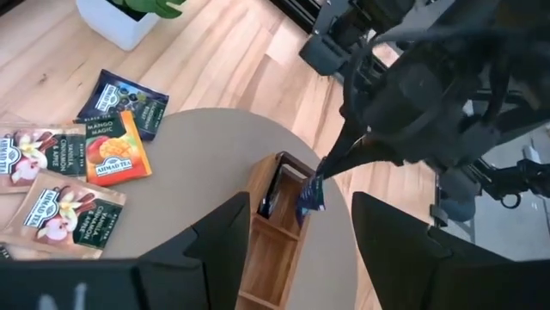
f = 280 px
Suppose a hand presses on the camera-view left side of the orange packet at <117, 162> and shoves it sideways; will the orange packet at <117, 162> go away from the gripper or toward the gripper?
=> Toward the gripper.
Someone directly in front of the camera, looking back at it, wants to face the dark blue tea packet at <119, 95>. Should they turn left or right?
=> Right.
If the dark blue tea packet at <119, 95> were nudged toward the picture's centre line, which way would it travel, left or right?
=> Right.
